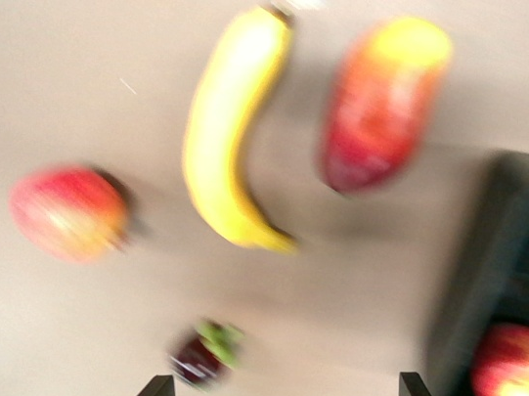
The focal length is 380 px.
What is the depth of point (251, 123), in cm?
30.1
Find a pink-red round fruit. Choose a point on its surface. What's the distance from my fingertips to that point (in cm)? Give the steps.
Where the fingertips would meet: at (289, 382), depth ≈ 16.4 cm
Pink-red round fruit: at (67, 213), depth ≈ 30.1 cm
Forward = object depth - fingertip depth = 30.1 - 16.4 = 13.7 cm
Right of the fingertips ≈ -18.6 cm
Down from the fingertips ≈ -8.2 cm
Straight-line distance = √(forward² + right² + down²) = √(13.7² + (-18.6)² + (-8.2)²) = 24.5 cm
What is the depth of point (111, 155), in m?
0.335
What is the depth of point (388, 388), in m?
0.423
